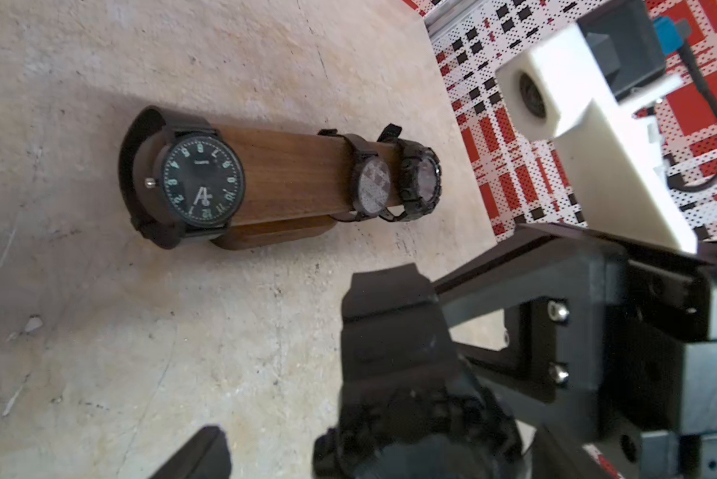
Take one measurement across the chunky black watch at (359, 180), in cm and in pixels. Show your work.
Real size ≈ 5.8 cm
Edges: (351, 134), (366, 219)
Apparent size = √((366 − 351)² + (219 − 134)²) = 86 px
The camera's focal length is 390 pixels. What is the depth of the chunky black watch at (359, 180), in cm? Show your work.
Distance from the camera = focal length × real size / apparent size = 390 × 5.8 / 86 = 26.3 cm
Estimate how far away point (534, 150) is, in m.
0.726
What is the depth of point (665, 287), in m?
0.125
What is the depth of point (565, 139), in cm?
15.5
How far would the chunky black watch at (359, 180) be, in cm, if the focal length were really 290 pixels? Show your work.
Distance from the camera = focal length × real size / apparent size = 290 × 5.8 / 86 = 19.6 cm
